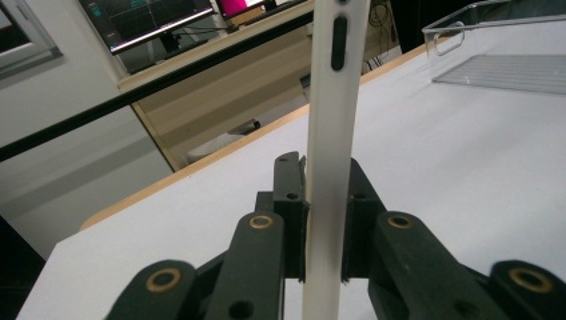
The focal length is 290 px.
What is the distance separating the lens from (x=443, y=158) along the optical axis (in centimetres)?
25.9

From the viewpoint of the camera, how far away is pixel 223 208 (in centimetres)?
32.4

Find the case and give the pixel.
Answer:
[330, 134]

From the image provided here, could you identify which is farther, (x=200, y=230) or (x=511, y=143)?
(x=200, y=230)

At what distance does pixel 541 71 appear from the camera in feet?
0.972

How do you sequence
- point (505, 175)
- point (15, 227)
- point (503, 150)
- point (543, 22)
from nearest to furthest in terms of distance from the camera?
1. point (505, 175)
2. point (503, 150)
3. point (543, 22)
4. point (15, 227)

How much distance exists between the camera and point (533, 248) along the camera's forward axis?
164mm

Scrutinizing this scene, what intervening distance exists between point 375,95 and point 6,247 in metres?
1.365

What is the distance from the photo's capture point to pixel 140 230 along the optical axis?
34.9 centimetres

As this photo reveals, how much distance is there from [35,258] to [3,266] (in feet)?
0.287

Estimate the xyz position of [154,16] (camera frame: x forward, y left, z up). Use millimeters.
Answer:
(1574, 711, 786)

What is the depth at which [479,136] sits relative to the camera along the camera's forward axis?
267mm

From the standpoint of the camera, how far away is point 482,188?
21.4 centimetres

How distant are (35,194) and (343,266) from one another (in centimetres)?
160.5

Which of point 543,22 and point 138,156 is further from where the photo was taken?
point 138,156

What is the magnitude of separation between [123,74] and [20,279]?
1055 mm

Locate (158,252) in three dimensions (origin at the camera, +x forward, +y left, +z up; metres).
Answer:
(0.297, 0.130, -0.096)

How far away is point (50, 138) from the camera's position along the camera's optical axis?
37.82 inches
